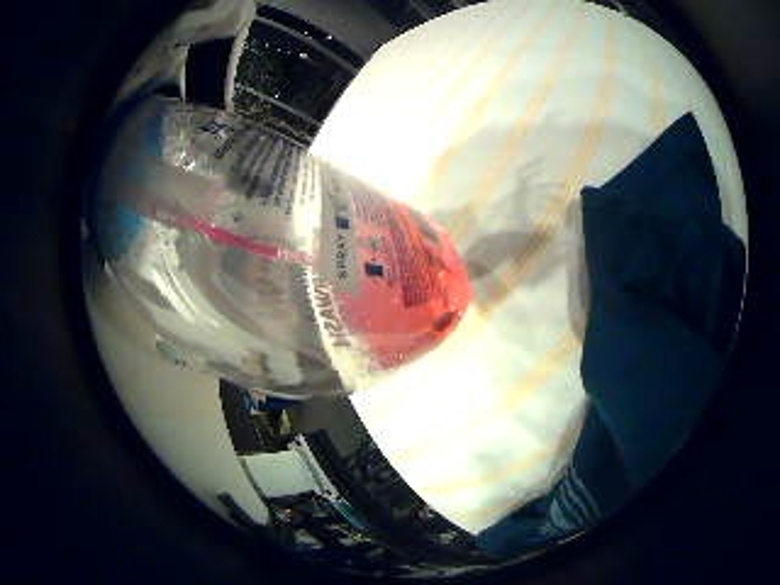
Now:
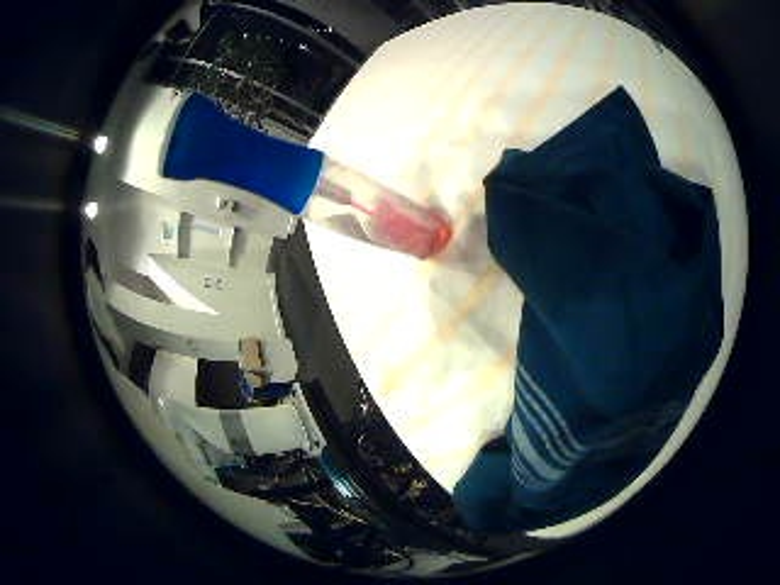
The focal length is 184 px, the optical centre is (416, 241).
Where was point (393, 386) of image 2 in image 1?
[410, 457]
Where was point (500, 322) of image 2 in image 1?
[550, 415]
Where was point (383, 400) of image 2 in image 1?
[398, 466]
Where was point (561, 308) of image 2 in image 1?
on the gripper
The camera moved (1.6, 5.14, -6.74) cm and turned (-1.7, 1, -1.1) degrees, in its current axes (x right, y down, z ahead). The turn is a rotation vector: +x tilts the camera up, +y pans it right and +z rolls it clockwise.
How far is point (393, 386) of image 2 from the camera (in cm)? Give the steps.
In image 1: (410, 457)
Lens distortion: too large to triangulate
Depth by eye ≈ 20.0 cm
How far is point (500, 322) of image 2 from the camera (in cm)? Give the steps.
In image 1: (550, 415)
Lens distortion: too large to triangulate
Depth by eye ≈ 15.0 cm
